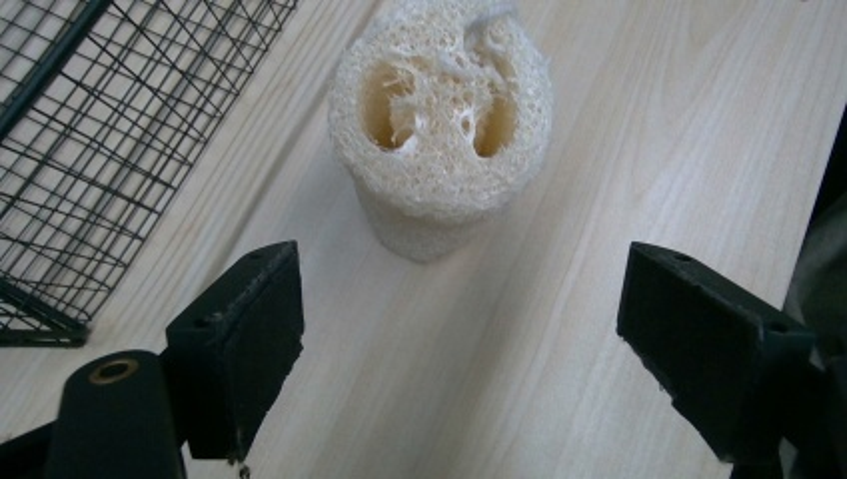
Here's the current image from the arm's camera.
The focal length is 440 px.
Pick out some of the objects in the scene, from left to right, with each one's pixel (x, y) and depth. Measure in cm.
1. black wire basket: [108, 106]; 20.8 cm
2. beige loofah sponge: [440, 112]; 11.5 cm

